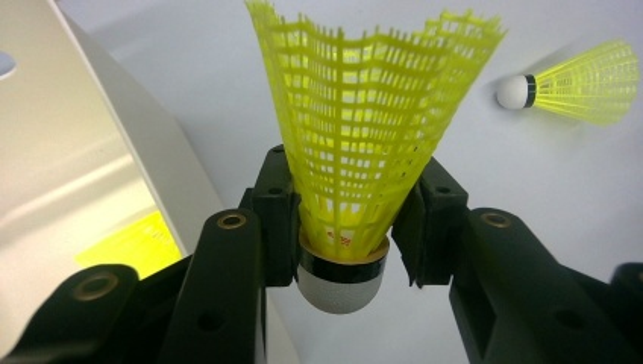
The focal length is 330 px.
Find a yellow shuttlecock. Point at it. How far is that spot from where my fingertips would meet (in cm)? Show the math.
Where the fingertips would meet: pixel (336, 167), depth ~ 10.8 cm
Yellow shuttlecock: pixel (586, 88), depth ~ 24.4 cm
Ahead = object depth - fingertip depth = 24.4 - 10.8 = 13.6 cm
Right of the fingertips ~ 19.3 cm
Down from the fingertips ~ -6.5 cm
Total distance = sqrt(ahead**2 + right**2 + down**2) = sqrt(13.6**2 + 19.3**2 + (-6.5)**2) = 24.5 cm
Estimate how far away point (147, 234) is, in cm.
22.5
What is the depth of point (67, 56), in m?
0.19
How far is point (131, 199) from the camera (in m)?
0.25
